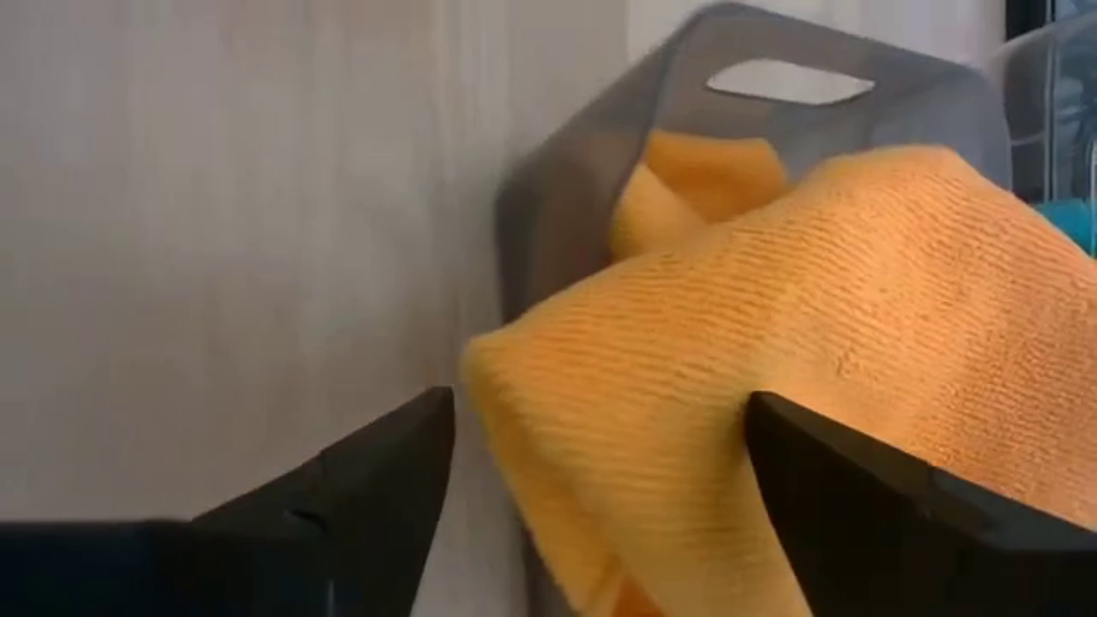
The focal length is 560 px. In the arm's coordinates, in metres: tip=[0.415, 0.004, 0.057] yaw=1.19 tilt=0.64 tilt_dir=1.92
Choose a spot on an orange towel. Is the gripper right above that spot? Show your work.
Orange towel: at (881, 297)
Going straight down, the gripper lands at: (605, 405)
Error right in the picture ≈ 0.058 m
Error up in the picture ≈ 0.022 m
Picture right, in the arm's axes = (cos(yaw), sin(yaw)) = (cos(1.19), sin(1.19)) = (0.372, 0.928)
Picture up, in the arm's axes = (-sin(yaw), cos(yaw)) = (-0.928, 0.372)
Move = error right × picture right + error up × picture up = 0.058 × (0.372, 0.928) + 0.022 × (-0.928, 0.372) = (0.001, 0.062) m
Target = tip + move = (0.415, 0.004) + (0.001, 0.062) = (0.416, 0.066) m
Length of the move = √(0.001² + 0.062²) = 0.062 m
Lined up (within 0.02 m)? 0.062 ≥ 0.02, so no
